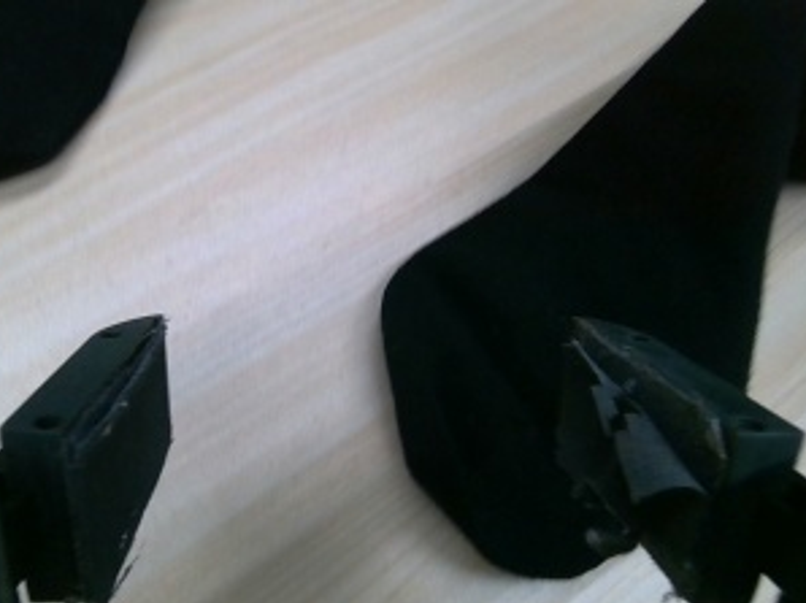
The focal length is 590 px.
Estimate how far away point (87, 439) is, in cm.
6.9
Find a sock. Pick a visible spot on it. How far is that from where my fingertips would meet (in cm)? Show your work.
Where the fingertips would meet: pixel (366, 363), depth ≈ 11.4 cm
Sock: pixel (620, 242), depth ≈ 16.9 cm
Forward = object depth - fingertip depth = 16.9 - 11.4 = 5.5 cm
Right of the fingertips ≈ 7.8 cm
Down from the fingertips ≈ -3.1 cm
Straight-line distance = √(forward² + right² + down²) = √(5.5² + 7.8² + (-3.1)²) = 10.0 cm
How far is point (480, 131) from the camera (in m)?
0.184
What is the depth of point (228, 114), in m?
0.177
